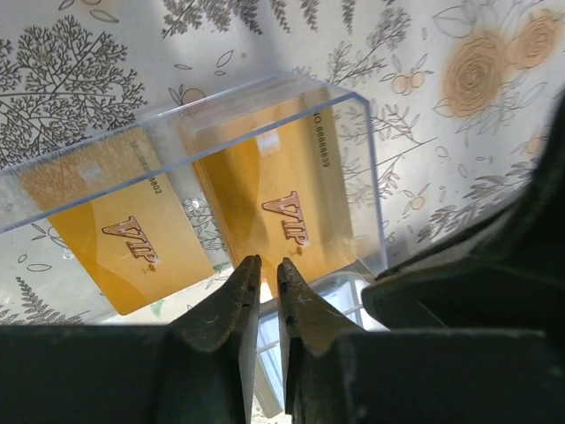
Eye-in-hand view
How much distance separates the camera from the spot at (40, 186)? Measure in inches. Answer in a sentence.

In this image, the depth of the spot at (40, 186) is roughly 5.8 inches.

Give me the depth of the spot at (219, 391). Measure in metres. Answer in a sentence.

Seen from the camera, the spot at (219, 391) lies at a depth of 0.059 metres.

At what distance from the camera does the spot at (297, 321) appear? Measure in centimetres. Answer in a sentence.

The spot at (297, 321) lies at roughly 8.3 centimetres from the camera.

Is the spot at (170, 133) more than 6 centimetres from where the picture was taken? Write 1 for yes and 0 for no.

1

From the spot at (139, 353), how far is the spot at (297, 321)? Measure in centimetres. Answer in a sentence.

Taking depth into account, the spot at (139, 353) and the spot at (297, 321) are 5.3 centimetres apart.

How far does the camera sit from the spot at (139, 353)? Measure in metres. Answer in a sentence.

The spot at (139, 353) sits 0.034 metres from the camera.

